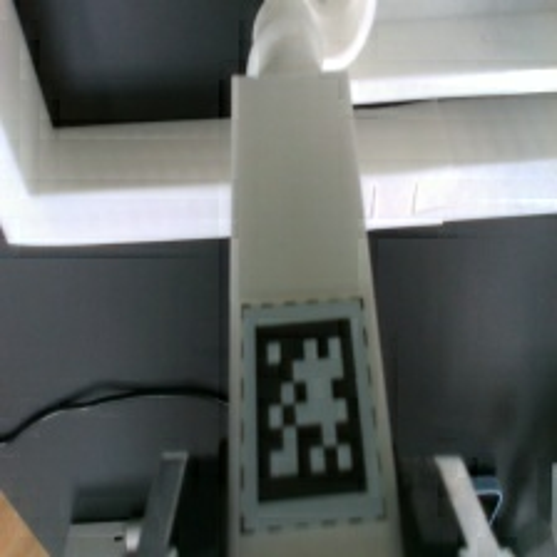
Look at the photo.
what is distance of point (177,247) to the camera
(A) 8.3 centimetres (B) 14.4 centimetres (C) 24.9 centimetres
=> C
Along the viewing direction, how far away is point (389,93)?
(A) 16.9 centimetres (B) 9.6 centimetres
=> A
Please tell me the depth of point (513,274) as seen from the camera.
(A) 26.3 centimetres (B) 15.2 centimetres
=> A
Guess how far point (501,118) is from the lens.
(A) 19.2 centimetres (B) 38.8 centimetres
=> A
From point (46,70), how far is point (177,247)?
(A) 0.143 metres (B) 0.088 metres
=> B
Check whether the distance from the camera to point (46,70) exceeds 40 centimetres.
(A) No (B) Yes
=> A
